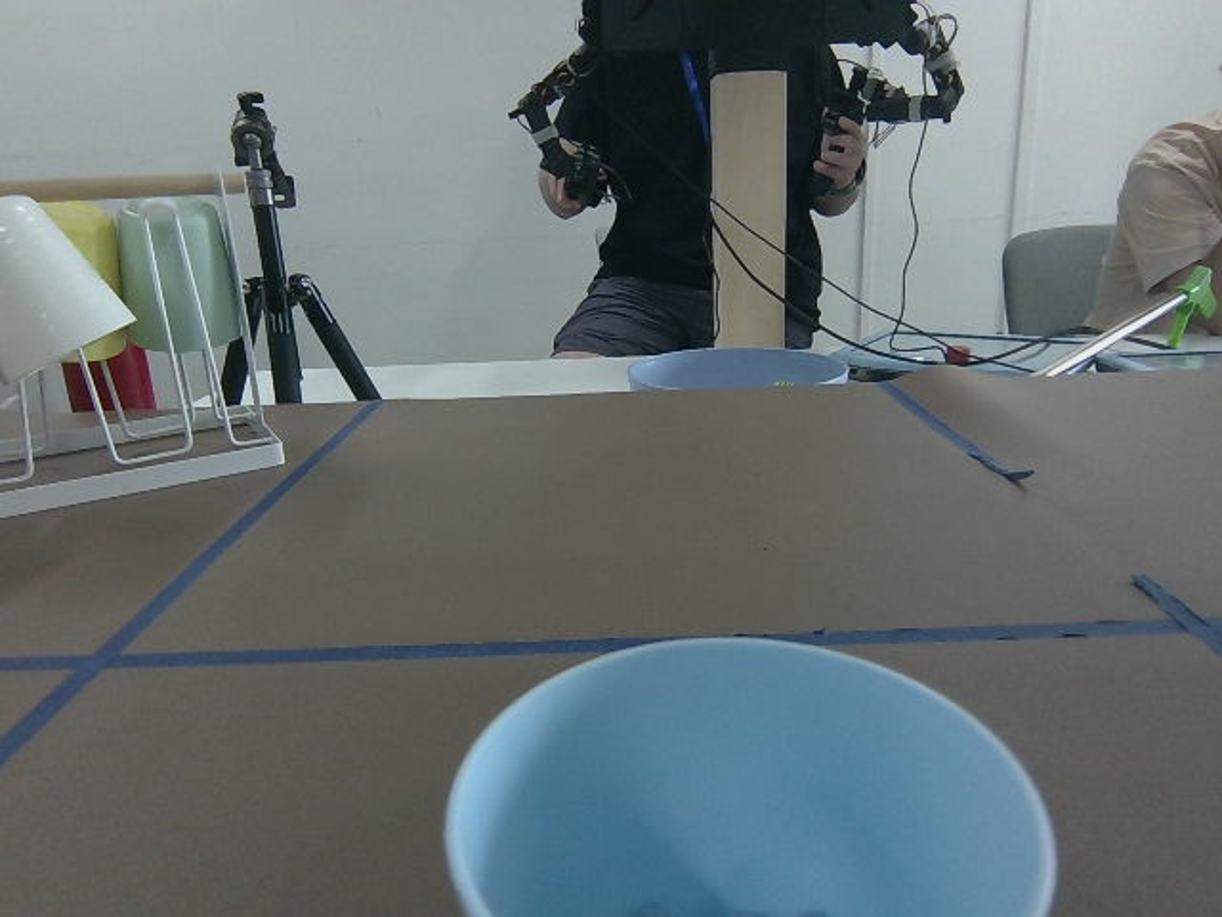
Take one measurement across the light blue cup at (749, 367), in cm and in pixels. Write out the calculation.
True size ≈ 19.8 cm
Opposite edges: (628, 370), (846, 365)
Apparent size = √((846 - 628)² + (370 - 365)²) = 218 px
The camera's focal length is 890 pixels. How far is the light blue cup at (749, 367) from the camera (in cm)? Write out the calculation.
Distance = focal length · true size / apparent size = 890 · 19.8 / 218 = 80.8 cm
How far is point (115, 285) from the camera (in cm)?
53.9
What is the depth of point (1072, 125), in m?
2.431
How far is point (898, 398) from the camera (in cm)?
64.9
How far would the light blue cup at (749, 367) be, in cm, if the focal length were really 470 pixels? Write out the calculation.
Distance = focal length · true size / apparent size = 470 · 19.8 / 218 = 42.7 cm
